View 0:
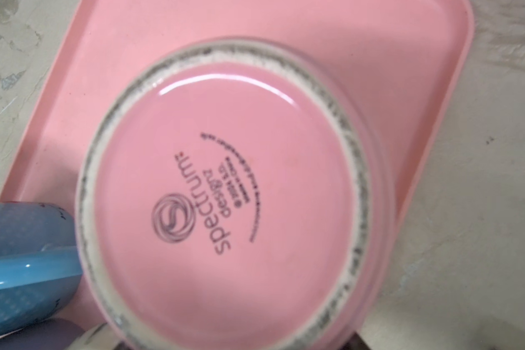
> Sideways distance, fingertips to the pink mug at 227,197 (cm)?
left by 0.3
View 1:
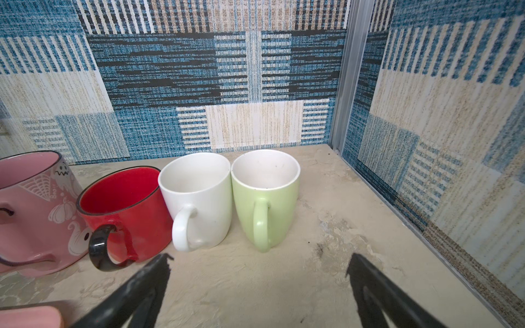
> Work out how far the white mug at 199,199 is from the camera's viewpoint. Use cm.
18.8
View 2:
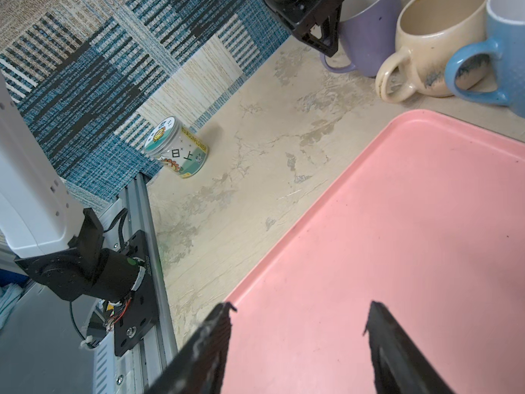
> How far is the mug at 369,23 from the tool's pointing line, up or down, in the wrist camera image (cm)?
up by 9.8
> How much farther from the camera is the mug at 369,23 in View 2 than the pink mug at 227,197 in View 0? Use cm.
23.6
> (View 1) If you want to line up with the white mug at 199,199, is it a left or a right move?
left
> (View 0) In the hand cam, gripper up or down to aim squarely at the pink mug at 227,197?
up
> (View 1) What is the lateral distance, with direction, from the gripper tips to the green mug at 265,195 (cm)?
right by 0.8
